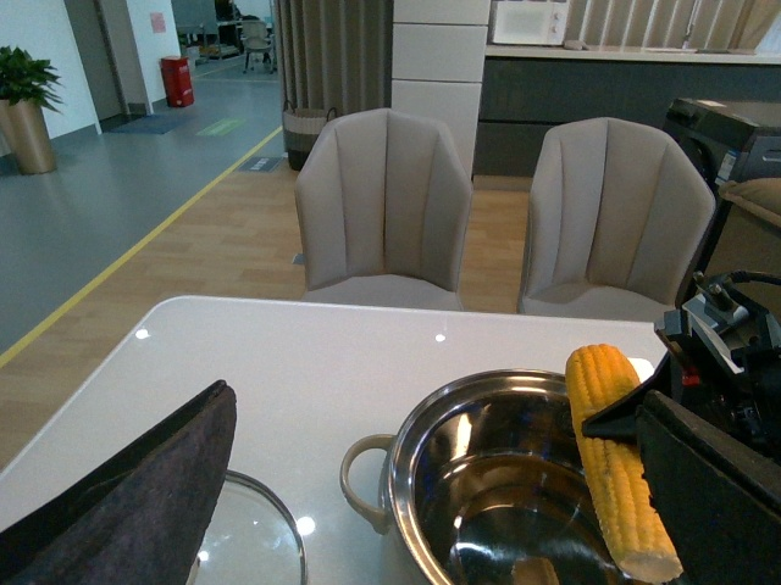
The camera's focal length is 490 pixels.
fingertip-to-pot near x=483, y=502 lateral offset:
Right by 7.6 cm.
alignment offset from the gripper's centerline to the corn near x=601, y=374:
Right by 14.5 cm; down by 15.4 cm.
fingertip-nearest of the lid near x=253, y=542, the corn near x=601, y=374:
The corn.
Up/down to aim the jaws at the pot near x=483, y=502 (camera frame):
Down.
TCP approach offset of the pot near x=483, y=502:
20.5 cm.
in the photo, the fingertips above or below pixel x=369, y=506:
Above.
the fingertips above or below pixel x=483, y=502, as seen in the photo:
Above.
